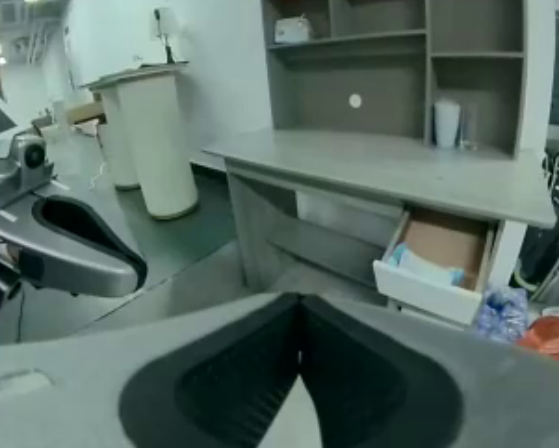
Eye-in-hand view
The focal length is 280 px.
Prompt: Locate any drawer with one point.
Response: 444,255

